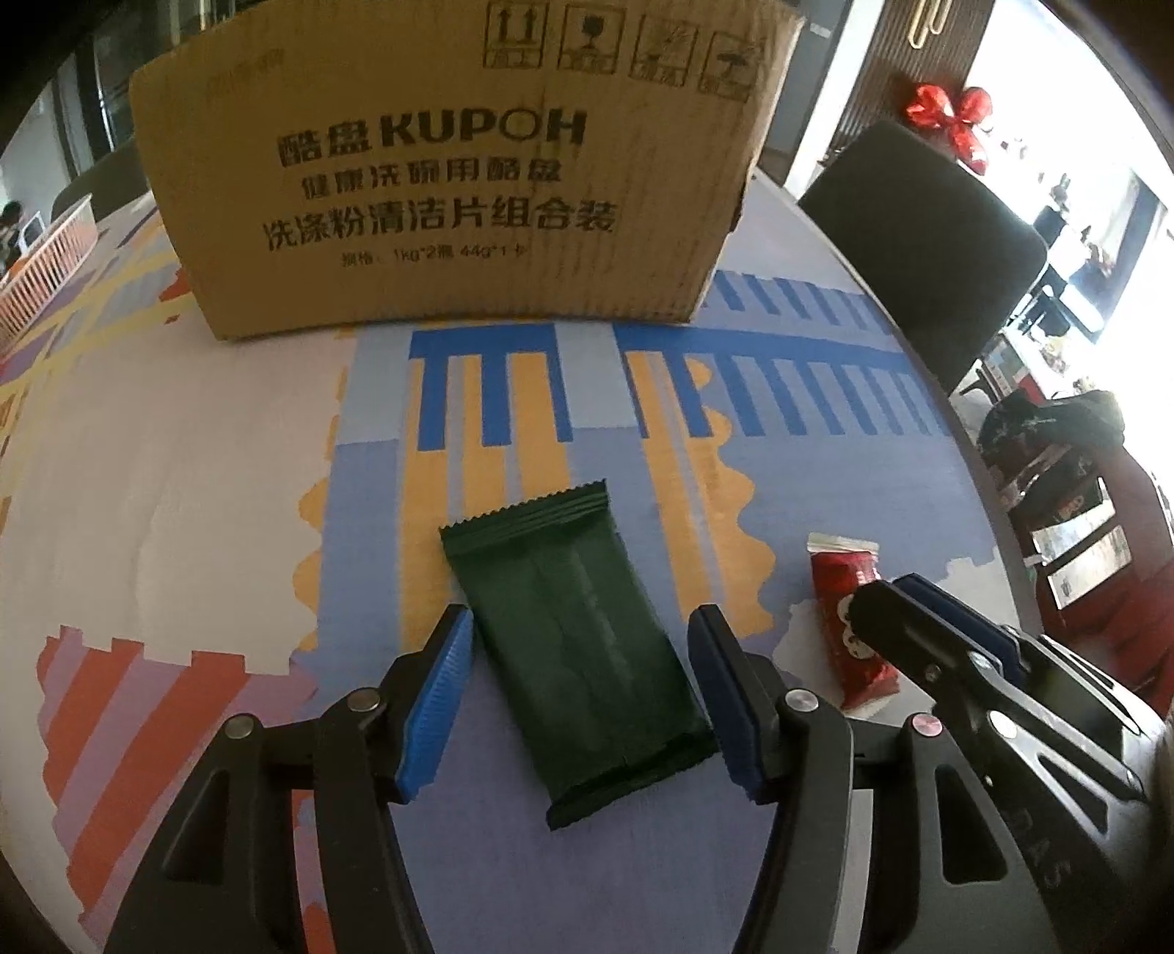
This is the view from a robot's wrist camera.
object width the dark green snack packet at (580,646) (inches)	1.8
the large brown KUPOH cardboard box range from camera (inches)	4.5
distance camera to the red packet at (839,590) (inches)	4.9
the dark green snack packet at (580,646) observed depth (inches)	4.4
